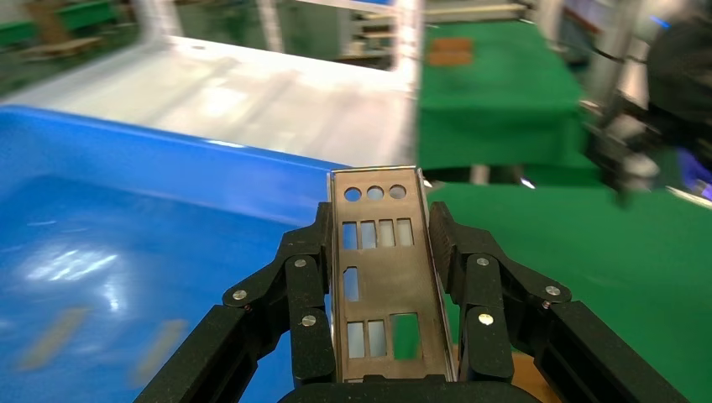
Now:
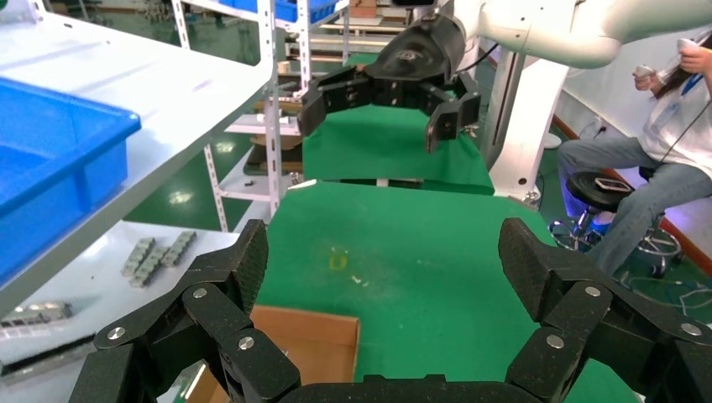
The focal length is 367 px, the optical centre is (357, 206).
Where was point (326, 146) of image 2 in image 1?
[423, 134]
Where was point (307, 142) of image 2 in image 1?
hidden
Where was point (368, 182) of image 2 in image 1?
[469, 170]
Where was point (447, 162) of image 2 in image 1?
[562, 143]
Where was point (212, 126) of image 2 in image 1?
[391, 156]
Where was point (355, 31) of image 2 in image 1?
out of view
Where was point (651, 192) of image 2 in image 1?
out of view
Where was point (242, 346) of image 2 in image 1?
on the gripper
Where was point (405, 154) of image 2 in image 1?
[513, 137]
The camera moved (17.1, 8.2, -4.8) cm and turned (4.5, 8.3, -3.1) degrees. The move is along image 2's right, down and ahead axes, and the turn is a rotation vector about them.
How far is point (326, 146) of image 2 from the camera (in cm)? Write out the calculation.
In image 1: (423, 134)
Lens distortion: small
Without the rotation = (423, 134) rotated by (-4.5, -8.3, 3.1) degrees = (372, 167)
Shift in x = 372 - 326 = 46 px
Pixels from centre = 372 - 357 = 15 px
Depth = (focal length · move right - pixels from centre · move ahead) / shift = (367 · 17.1 - 15 · (-4.8)) / 46 = (6275.7 - (-72)) / 46 = 6347.7 / 46 = 138.0 cm
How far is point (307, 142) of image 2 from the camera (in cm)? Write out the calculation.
In image 1: hidden, so can't triangulate
Depth ≈ 136.8 cm
